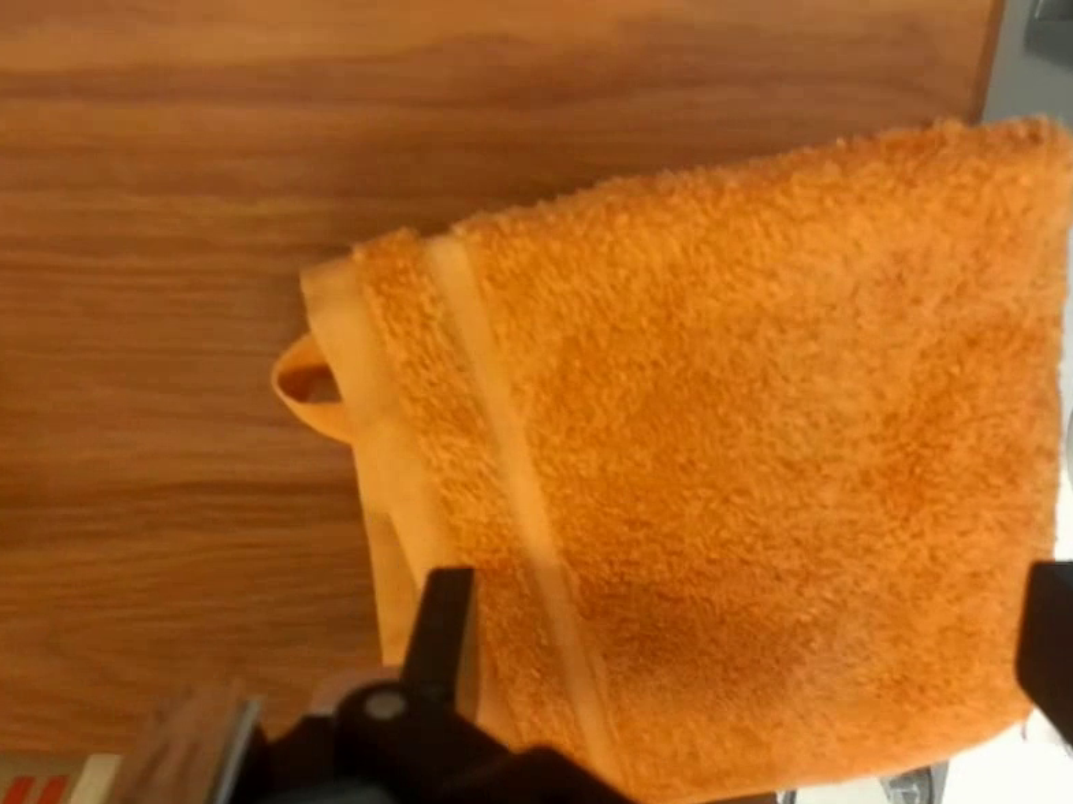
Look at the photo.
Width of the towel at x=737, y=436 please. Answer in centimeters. About 18.6 cm, judging by the image.
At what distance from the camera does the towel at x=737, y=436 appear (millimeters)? That's 252 mm.
